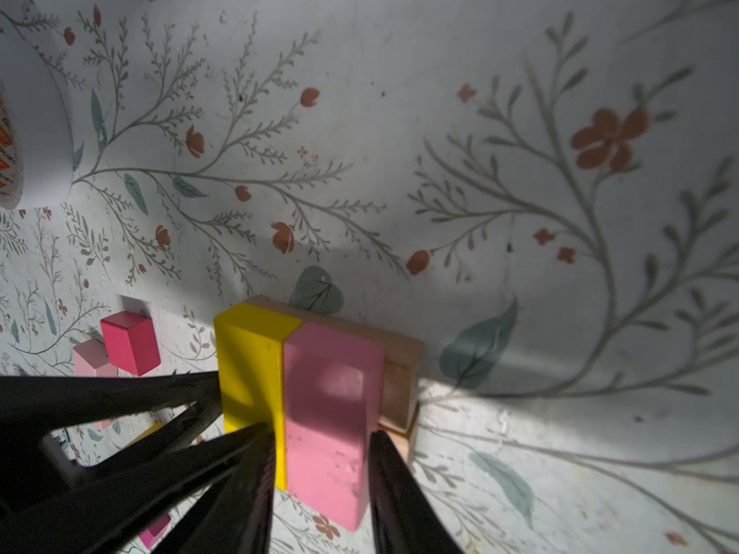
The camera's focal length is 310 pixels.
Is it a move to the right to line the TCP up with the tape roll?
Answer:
Nope
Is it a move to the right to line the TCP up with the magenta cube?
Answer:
Nope
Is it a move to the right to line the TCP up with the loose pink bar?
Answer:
Nope
